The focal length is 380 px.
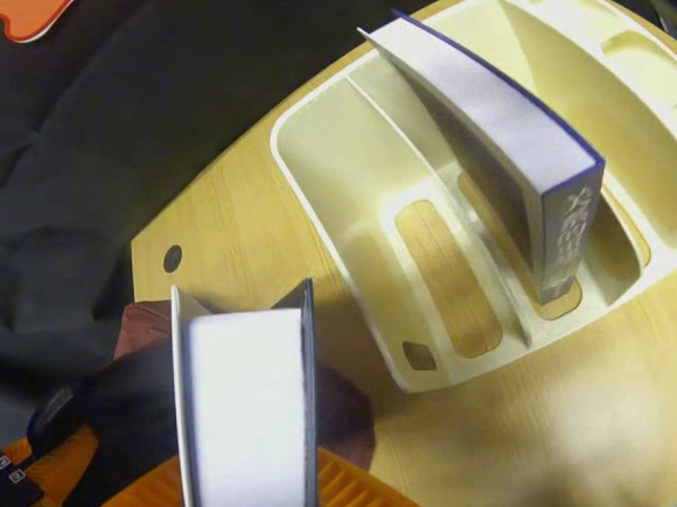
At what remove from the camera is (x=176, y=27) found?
332mm

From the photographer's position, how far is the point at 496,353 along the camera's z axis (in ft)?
0.981

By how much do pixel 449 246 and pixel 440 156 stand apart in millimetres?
100

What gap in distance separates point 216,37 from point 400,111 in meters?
0.268

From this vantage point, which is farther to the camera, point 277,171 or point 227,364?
point 277,171

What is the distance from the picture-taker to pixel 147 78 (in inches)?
15.09

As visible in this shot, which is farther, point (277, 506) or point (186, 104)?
point (186, 104)

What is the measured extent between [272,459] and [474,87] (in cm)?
17.2

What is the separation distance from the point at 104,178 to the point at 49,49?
0.960ft

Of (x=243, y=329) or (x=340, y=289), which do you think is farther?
(x=340, y=289)

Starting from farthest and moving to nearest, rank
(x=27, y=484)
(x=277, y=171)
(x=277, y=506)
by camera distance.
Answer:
1. (x=277, y=171)
2. (x=27, y=484)
3. (x=277, y=506)

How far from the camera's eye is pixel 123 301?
684mm

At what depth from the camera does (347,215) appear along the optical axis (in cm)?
31.7

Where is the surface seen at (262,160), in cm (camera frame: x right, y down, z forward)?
(-11.4, -17.0, 57.0)

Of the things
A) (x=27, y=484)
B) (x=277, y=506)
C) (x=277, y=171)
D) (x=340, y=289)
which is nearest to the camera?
(x=277, y=506)

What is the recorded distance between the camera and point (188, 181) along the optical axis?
62.8cm

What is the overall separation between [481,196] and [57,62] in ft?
1.583

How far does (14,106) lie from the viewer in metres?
0.299

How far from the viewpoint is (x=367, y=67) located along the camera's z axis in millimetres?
240

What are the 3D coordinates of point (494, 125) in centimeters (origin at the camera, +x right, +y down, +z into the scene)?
(6.4, -5.7, 13.0)

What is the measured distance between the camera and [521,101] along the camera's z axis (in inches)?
4.83

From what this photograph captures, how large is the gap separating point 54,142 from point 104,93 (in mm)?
116

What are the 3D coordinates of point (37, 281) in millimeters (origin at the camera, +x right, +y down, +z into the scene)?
(-621, 50, 597)
